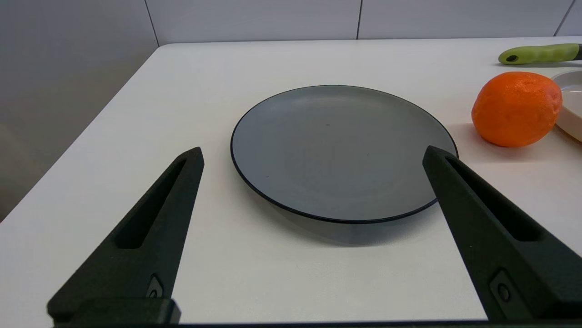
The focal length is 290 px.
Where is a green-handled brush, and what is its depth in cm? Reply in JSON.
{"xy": [564, 51], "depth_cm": 47.0}
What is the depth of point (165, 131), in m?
0.35
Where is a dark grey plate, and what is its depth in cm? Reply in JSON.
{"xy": [330, 141], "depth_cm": 32.0}
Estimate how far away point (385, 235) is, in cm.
23.5
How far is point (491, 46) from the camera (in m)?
0.56
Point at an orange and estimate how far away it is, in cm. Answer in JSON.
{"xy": [518, 103], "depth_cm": 28.1}
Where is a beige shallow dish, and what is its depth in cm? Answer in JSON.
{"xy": [564, 79], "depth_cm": 38.6}
